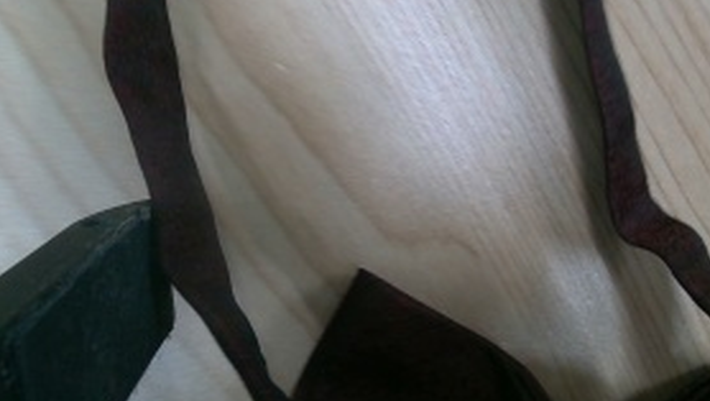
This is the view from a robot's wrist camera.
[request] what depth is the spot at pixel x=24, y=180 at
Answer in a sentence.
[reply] Seen from the camera, the spot at pixel x=24, y=180 lies at a depth of 104mm.
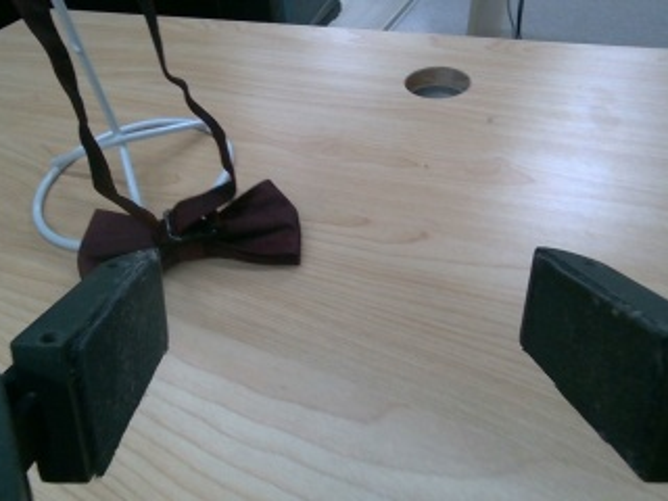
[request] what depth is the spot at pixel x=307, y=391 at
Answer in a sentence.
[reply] Seen from the camera, the spot at pixel x=307, y=391 lies at a depth of 192mm.
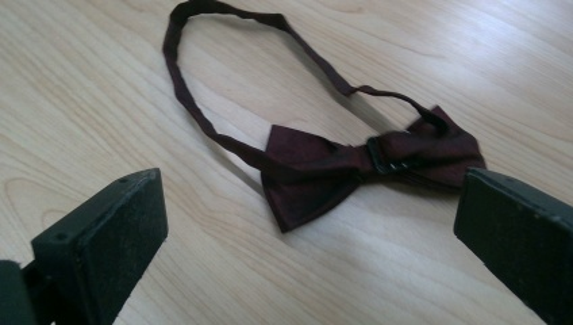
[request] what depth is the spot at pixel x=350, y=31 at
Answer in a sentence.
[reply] Seen from the camera, the spot at pixel x=350, y=31 lies at a depth of 200mm.
